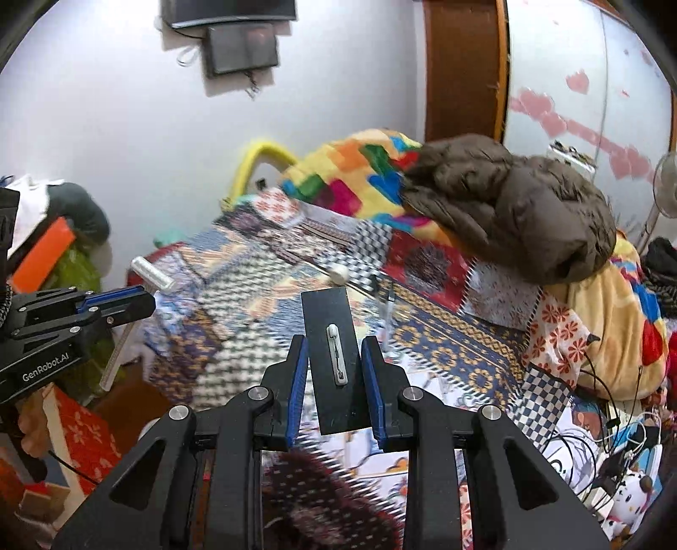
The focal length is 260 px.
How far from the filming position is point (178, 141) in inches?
37.75

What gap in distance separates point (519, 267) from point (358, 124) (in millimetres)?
1845

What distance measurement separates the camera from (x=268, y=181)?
4.889 feet

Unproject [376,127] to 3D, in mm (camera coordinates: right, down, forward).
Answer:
(395, -1316, 1962)

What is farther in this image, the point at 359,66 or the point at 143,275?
the point at 359,66

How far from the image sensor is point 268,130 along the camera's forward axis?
129.5 centimetres

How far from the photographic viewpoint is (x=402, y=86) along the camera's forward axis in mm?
1926

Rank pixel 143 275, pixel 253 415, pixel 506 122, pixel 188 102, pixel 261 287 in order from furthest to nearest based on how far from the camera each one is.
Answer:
pixel 506 122, pixel 188 102, pixel 261 287, pixel 143 275, pixel 253 415

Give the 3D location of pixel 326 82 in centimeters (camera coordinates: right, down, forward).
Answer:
(-2.6, -131.2, 137.9)

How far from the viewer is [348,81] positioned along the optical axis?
1.492 metres

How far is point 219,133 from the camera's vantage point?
1096 millimetres

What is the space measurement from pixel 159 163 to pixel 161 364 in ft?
3.201

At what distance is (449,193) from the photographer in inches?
19.94

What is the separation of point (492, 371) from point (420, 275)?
0.889ft

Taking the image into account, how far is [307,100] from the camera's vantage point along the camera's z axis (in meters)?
1.359

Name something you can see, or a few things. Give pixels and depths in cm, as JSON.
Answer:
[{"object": "flat black card", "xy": [332, 339], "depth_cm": 12.2}]

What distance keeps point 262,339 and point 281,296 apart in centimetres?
10.3

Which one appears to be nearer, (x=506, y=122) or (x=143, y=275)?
(x=143, y=275)
